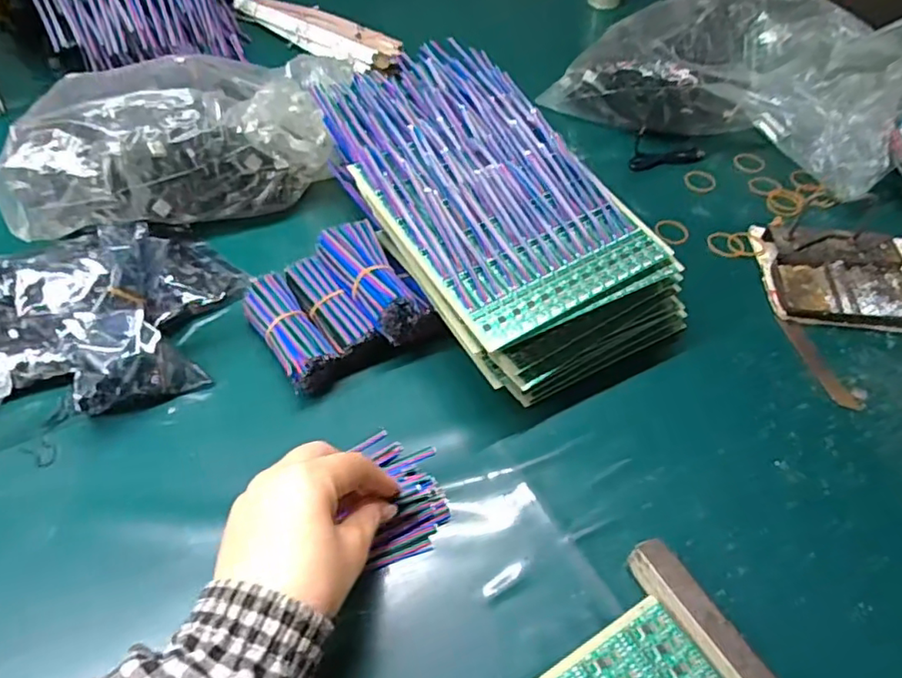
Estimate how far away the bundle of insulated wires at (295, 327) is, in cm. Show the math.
Endpoints: (252, 278), (326, 382)
Actual size ≈ 9.8 cm
Size in the image = sqrt((326 - 252)^2 + (382 - 278)^2) = 128 px
Focal length ≈ 600 px
Depth = focal length * actual size / size in the image = 600 * 9.8 / 128 = 45.9 cm
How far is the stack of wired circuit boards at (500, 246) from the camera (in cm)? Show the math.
Endpoints: (402, 57), (625, 357)
Actual size ≈ 30.7 cm
Size in the image = sqrt((625 - 402)^2 + (357 - 57)^2) = 374 px
Depth = focal length * actual size / size in the image = 600 * 30.7 / 374 = 49.3 cm
